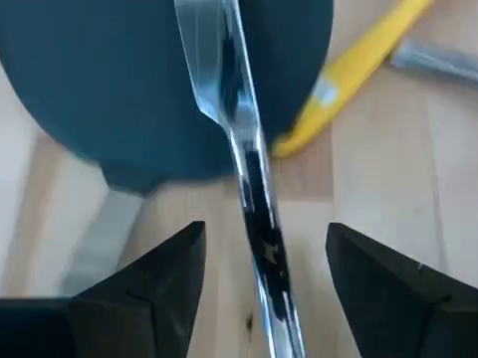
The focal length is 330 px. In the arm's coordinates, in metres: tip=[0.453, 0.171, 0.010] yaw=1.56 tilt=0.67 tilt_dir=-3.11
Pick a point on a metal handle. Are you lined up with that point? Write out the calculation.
Metal handle: at (282, 328)
Going straight down, the gripper lands at: (268, 236)
Offset right in the picture ≈ 0.005 m
Offset up in the picture ≈ -0.031 m
Picture right, in the arm's axes = (cos(yaw), sin(yaw)) = (cos(1.56), sin(1.56)) = (0.011, 1.000)
Picture up, in the arm's axes = (-sin(yaw), cos(yaw)) = (-1.000, 0.011)
Move = offset right * picture right + offset up * picture up = 0.005 * (0.011, 1.000) + (-0.031) * (-1.000, 0.011) = (0.031, 0.005) m
Goal = tip + move = (0.453, 0.171) + (0.031, 0.005) = (0.484, 0.176) m
Length of the move = sqrt(0.031^2 + 0.005^2) = 0.031 m
Lined up (within 0.02 m)? 0.031 >= 0.02, so no
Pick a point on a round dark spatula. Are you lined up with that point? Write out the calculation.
Round dark spatula: at (92, 53)
Going straight down, the gripper lands at: (268, 236)
Offset right in the picture ≈ -0.063 m
Offset up in the picture ≈ 0.063 m
Picture right, in the arm's axes = (cos(yaw), sin(yaw)) = (cos(1.56), sin(1.56)) = (0.011, 1.000)
Picture up, in the arm's axes = (-sin(yaw), cos(yaw)) = (-1.000, 0.011)
Move = offset right * picture right + offset up * picture up = -0.063 * (0.011, 1.000) + 0.063 * (-1.000, 0.011) = (-0.064, -0.062) m
Goal = tip + move = (0.453, 0.171) + (-0.064, -0.062) = (0.389, 0.109) m
Length of the move = sqrt((-0.064)^2 + (-0.062)^2) = 0.089 m
Lined up (within 0.02 m)? 0.089 >= 0.02, so no
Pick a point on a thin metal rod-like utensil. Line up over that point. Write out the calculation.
Thin metal rod-like utensil: at (209, 18)
Going straight down, the gripper lands at: (268, 236)
Offset right in the picture ≈ -0.019 m
Offset up in the picture ≈ 0.062 m
Picture right, in the arm's axes = (cos(yaw), sin(yaw)) = (cos(1.56), sin(1.56)) = (0.011, 1.000)
Picture up, in the arm's axes = (-sin(yaw), cos(yaw)) = (-1.000, 0.011)
Move = offset right * picture right + offset up * picture up = -0.019 * (0.011, 1.000) + 0.062 * (-1.000, 0.011) = (-0.062, -0.018) m
Goal = tip + move = (0.453, 0.171) + (-0.062, -0.018) = (0.391, 0.153) m
Length of the move = sqrt((-0.062)^2 + (-0.018)^2) = 0.065 m
Lined up before moving (within 0.02 m)? 0.065 >= 0.02, so no
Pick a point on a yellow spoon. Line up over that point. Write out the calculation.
Yellow spoon: at (353, 68)
Going straight down, the gripper lands at: (268, 236)
Offset right in the picture ≈ 0.038 m
Offset up in the picture ≈ 0.073 m
Picture right, in the arm's axes = (cos(yaw), sin(yaw)) = (cos(1.56), sin(1.56)) = (0.011, 1.000)
Picture up, in the arm's axes = (-sin(yaw), cos(yaw)) = (-1.000, 0.011)
Move = offset right * picture right + offset up * picture up = 0.038 * (0.011, 1.000) + 0.073 * (-1.000, 0.011) = (-0.073, 0.039) m
Goal = tip + move = (0.453, 0.171) + (-0.073, 0.039) = (0.380, 0.210) m
Length of the move = sqrt((-0.073)^2 + 0.039^2) = 0.083 m
Lined up before moving (within 0.02 m)? 0.083 >= 0.02, so no
